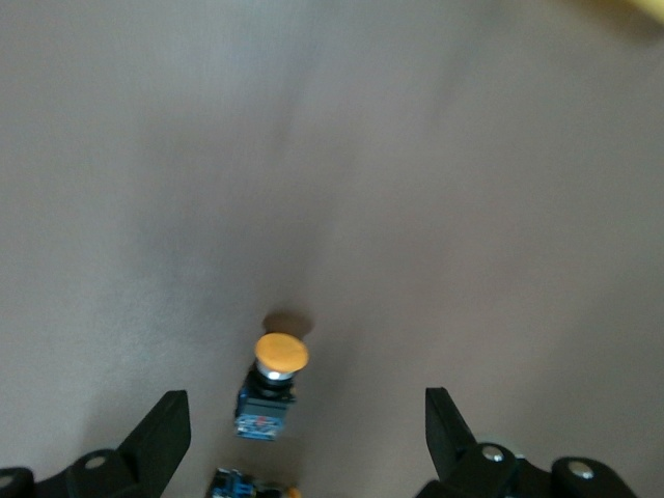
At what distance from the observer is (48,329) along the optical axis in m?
0.272

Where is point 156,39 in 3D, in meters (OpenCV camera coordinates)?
(-0.099, -0.118, 0.222)

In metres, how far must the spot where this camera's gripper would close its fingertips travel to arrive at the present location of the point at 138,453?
0.068

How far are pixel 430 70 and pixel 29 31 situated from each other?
0.227m

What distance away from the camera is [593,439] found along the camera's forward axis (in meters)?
0.431

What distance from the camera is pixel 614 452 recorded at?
447 mm

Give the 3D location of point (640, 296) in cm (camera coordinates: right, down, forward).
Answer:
(28.1, 4.2, 36.5)

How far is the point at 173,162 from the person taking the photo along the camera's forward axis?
0.248 metres

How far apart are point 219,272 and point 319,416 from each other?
159 millimetres

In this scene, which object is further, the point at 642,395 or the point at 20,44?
the point at 642,395

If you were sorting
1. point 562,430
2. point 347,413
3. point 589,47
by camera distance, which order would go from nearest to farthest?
point 589,47, point 347,413, point 562,430

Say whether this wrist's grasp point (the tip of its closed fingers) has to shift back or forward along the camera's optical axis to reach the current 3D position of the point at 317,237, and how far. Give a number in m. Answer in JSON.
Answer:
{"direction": "forward", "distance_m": 0.120}

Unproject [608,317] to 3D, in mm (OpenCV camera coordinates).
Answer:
(253, 62, 368)

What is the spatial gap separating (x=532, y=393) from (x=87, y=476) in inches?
15.42

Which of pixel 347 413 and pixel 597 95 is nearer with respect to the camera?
pixel 597 95

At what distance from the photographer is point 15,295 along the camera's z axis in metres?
0.259

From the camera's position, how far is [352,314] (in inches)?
12.36

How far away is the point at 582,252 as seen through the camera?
1.095 feet

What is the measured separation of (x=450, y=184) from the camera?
0.946 feet

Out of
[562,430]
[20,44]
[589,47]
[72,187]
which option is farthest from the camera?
[562,430]

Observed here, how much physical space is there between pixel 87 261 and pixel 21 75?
0.368ft

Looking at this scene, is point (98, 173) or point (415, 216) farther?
point (415, 216)

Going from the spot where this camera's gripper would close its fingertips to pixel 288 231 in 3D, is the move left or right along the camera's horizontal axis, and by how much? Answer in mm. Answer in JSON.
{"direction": "left", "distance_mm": 21}

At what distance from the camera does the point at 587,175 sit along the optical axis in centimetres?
30.8

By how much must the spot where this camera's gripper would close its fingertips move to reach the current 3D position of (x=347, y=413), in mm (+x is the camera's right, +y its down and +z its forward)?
(22, 83, 187)

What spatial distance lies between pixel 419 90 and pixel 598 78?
0.435 feet

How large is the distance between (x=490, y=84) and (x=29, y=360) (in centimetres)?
36.9
